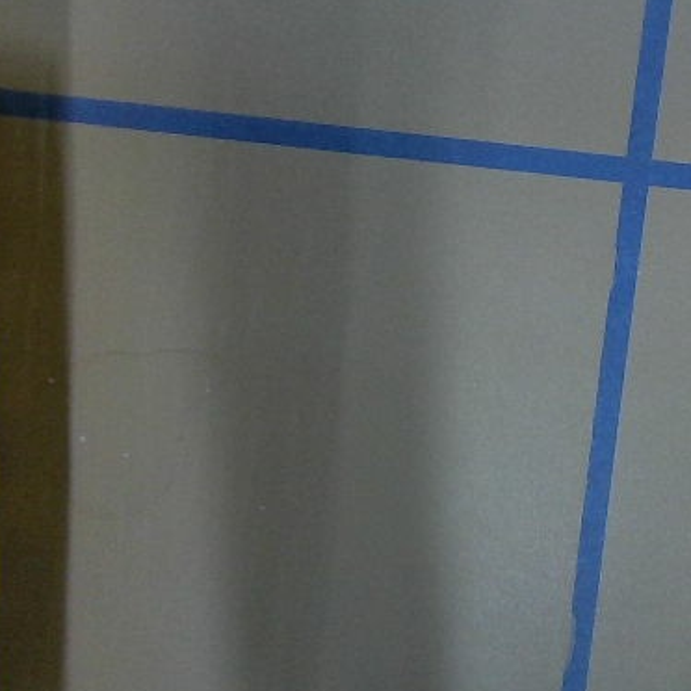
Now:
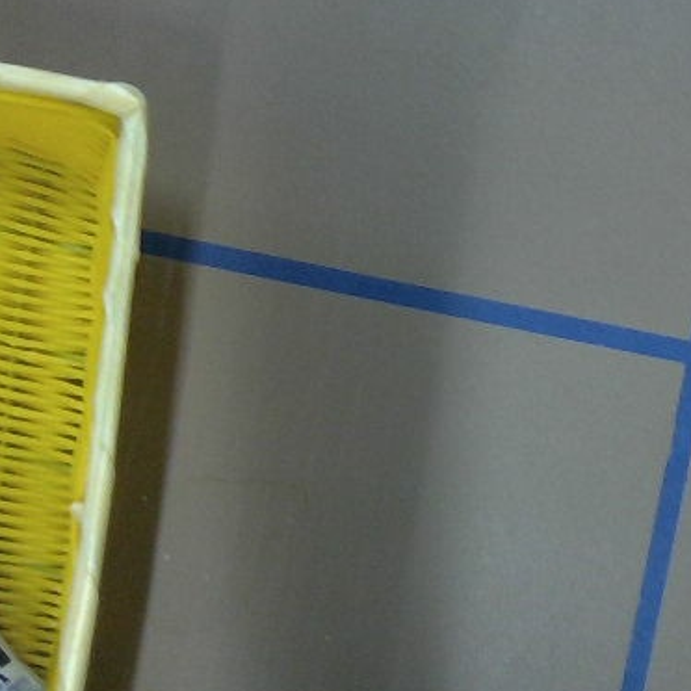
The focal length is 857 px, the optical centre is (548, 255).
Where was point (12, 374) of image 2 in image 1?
out of view
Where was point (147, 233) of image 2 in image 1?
[10, 92]
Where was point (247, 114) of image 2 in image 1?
out of view
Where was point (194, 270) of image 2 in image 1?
[67, 128]
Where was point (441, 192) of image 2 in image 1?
[329, 14]
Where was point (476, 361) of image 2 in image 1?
[390, 201]
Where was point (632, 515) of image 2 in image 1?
[579, 354]
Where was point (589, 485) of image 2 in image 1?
[530, 326]
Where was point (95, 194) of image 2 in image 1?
out of view
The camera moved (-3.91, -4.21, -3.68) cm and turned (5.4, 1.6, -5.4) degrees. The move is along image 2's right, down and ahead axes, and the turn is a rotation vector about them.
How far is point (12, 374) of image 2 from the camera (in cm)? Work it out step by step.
Same point in image 1: out of view, so can't triangulate
Depth by eye ≈ 35.7 cm
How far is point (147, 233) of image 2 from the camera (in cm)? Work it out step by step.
Same point in image 1: (10, 92)
Lens distortion: small
Corrected for the turn = (10, 92) rotated by (-5.4, -1.6, 5.4) degrees = (-1, 121)
Disparity in x = -1 - 147 = -148 px
Pixels from centre = -1 - 548 = -549 px
Depth = (focal length · move right - pixels from centre · move ahead) / disparity = (857 · (-3.91) - (-549) · (-3.68)) / (-148) = (-3350.87 - 2020.32) / (-148) = -5371.19 / (-148) = 36.3 cm
